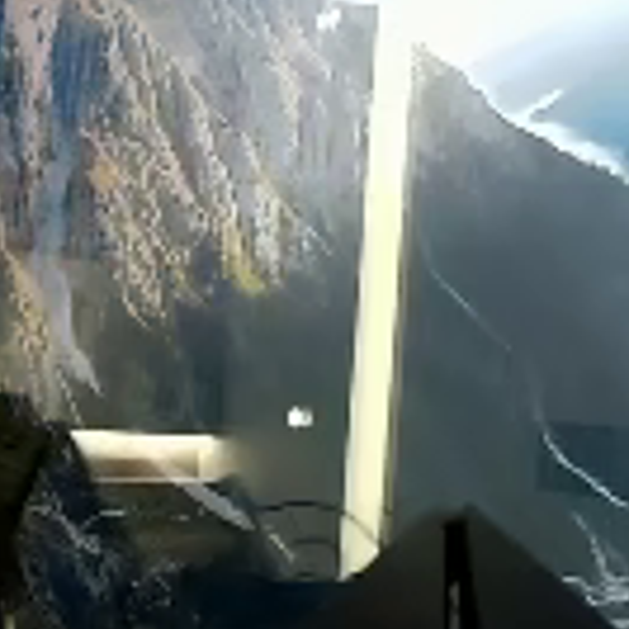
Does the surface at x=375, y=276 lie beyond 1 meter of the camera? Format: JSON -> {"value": false}
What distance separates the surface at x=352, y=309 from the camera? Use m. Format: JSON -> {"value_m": 0.651}
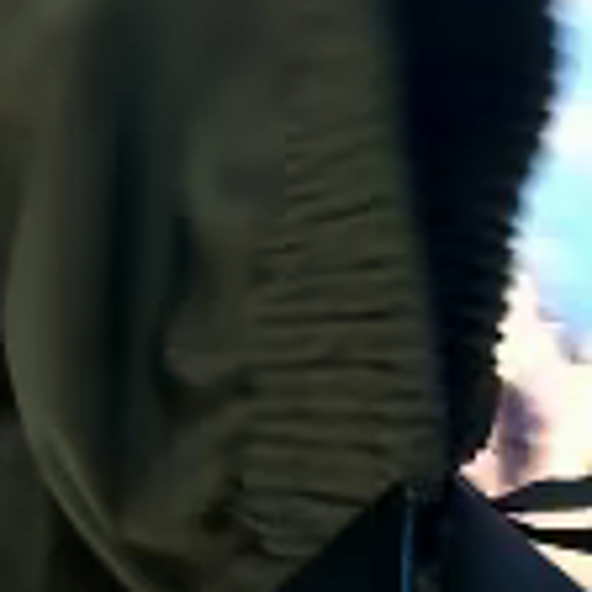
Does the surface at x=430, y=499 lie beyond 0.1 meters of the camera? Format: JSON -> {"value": true}
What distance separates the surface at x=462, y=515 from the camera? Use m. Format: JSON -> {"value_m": 0.148}
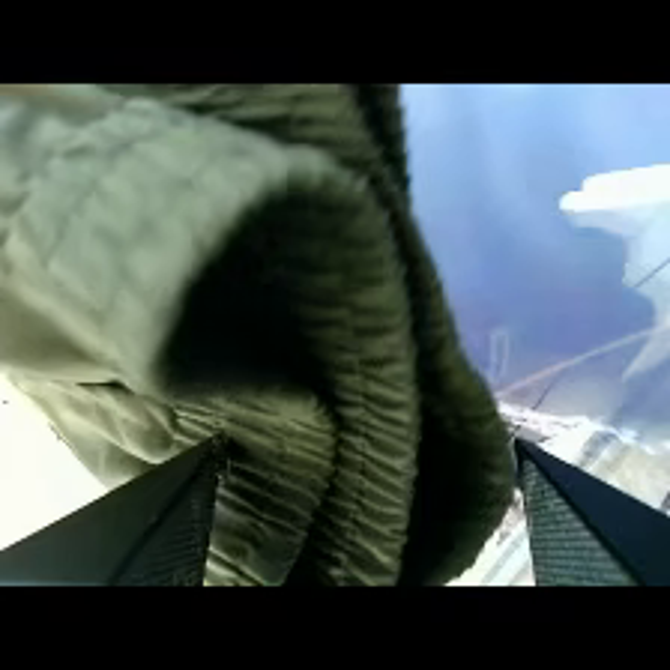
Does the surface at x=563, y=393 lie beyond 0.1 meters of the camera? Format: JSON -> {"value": true}
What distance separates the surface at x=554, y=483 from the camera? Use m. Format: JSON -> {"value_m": 0.136}
